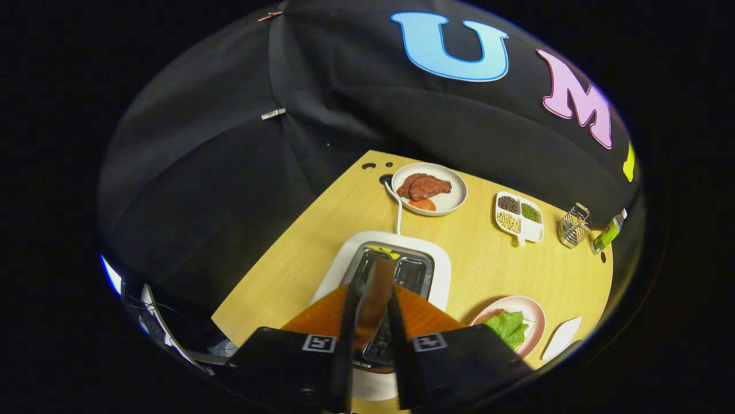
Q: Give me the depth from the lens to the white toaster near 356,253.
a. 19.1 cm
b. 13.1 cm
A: a
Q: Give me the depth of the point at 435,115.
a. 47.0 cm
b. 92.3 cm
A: a
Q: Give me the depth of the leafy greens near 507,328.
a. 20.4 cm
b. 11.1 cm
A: a
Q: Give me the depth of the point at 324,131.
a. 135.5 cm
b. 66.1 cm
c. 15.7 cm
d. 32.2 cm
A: b
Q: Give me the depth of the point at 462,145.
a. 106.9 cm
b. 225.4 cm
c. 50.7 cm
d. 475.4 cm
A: c
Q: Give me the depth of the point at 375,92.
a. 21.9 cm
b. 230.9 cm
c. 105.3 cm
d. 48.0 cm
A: d
